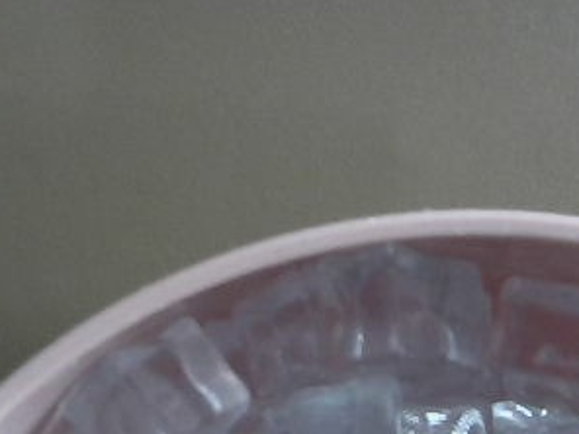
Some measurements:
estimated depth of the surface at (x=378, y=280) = 15.9 cm.
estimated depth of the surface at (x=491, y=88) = 22.4 cm.
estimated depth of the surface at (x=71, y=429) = 16.9 cm.
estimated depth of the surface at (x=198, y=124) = 22.4 cm.
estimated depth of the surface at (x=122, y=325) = 12.8 cm.
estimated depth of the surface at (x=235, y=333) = 17.3 cm.
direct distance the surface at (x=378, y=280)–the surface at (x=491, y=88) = 8.5 cm.
